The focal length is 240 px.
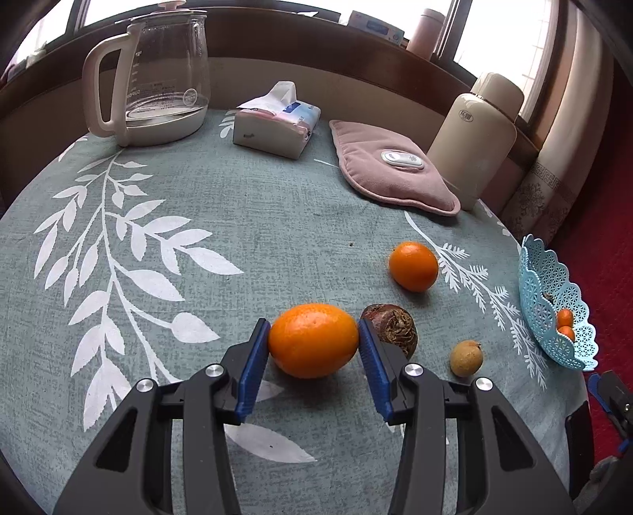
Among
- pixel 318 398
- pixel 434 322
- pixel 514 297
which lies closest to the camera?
pixel 318 398

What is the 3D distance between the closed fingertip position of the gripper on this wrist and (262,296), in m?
0.04

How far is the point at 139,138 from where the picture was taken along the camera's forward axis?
0.737ft

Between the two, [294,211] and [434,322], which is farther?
[294,211]

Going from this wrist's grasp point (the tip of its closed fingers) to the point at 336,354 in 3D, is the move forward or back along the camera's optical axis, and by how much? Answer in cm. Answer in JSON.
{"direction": "back", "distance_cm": 2.5}

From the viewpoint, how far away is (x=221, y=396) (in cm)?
6.7

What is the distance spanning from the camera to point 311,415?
0.358 feet

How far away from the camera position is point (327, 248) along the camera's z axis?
192 millimetres

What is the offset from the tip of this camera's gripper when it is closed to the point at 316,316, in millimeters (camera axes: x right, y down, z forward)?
(1, -10, -21)

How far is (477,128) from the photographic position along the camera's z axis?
0.26 m

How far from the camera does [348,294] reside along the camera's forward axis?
17.0cm

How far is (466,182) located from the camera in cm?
32.2

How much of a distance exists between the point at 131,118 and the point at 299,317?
32.8 cm

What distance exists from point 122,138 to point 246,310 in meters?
0.29

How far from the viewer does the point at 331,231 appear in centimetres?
20.8

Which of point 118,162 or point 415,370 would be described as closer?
point 415,370

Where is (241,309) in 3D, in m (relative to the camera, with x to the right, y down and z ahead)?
(-0.043, 0.029, 0.140)

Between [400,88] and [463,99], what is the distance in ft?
0.71

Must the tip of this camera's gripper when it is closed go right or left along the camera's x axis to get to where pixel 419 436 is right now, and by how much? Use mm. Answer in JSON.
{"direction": "right", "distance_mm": 28}

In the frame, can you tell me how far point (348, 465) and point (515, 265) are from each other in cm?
36.4

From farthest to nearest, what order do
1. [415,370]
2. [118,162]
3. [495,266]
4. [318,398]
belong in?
[495,266]
[118,162]
[318,398]
[415,370]

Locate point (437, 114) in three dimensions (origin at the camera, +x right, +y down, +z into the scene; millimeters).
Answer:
(314, -373, 476)

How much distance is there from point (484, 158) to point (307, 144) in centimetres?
27.9

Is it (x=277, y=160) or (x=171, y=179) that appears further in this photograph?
(x=277, y=160)

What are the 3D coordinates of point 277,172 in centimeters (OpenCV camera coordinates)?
(-3.9, -9.5, 24.4)

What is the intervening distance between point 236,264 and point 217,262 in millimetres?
14

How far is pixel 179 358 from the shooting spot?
0.358 ft
